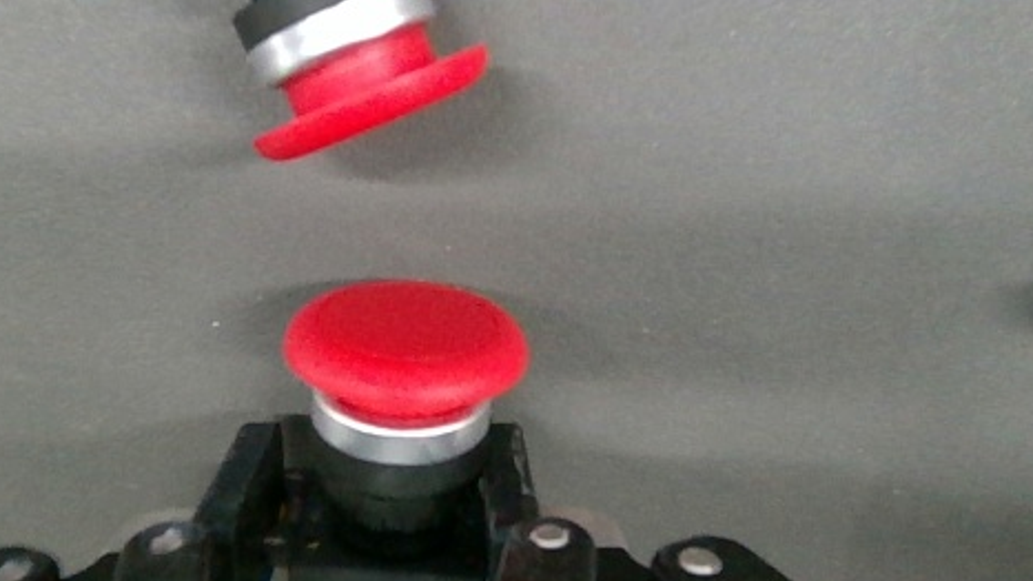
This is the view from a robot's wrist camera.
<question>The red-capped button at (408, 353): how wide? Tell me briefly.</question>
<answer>About 39mm across.</answer>
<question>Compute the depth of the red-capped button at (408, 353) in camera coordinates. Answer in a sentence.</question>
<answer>The depth is 133mm.</answer>
